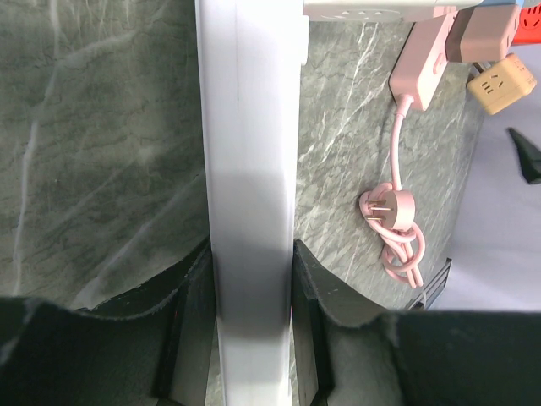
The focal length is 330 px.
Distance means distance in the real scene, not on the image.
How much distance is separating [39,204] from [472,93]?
1.763 feet

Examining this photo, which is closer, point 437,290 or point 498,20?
point 498,20

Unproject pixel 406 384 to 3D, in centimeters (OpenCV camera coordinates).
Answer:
(1.4, 1.8, 3.3)

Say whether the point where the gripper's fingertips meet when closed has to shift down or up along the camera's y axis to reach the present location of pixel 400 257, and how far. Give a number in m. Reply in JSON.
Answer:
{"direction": "down", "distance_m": 0.039}

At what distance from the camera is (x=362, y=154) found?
29.2cm

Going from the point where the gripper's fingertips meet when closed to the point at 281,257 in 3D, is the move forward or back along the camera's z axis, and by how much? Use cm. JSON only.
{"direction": "back", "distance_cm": 3.1}

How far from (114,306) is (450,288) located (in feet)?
2.81

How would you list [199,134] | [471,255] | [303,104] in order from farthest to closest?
[471,255], [303,104], [199,134]

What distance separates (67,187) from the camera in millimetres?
124

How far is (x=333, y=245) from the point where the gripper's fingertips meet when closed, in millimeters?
165

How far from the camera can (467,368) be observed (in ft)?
0.10

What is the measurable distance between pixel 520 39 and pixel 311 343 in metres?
0.53

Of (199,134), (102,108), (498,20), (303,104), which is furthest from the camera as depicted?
(498,20)

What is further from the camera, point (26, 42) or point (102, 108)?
point (102, 108)

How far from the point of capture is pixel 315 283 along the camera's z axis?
3.62 inches

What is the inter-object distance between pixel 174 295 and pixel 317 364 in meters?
0.04

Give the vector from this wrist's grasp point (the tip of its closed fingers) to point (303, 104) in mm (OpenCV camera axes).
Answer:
(28, -83, 65)

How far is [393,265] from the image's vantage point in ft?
1.25

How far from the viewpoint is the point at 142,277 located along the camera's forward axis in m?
0.16

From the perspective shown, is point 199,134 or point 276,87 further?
point 199,134

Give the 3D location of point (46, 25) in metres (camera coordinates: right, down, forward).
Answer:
(-0.073, -0.058, 0.106)

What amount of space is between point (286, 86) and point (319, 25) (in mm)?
135

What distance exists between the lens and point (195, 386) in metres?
0.10

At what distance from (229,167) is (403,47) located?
0.27 meters

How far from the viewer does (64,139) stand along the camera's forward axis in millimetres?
119

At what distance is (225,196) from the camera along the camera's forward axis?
0.356 feet

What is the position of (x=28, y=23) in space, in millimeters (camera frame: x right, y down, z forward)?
(-76, -57, 103)
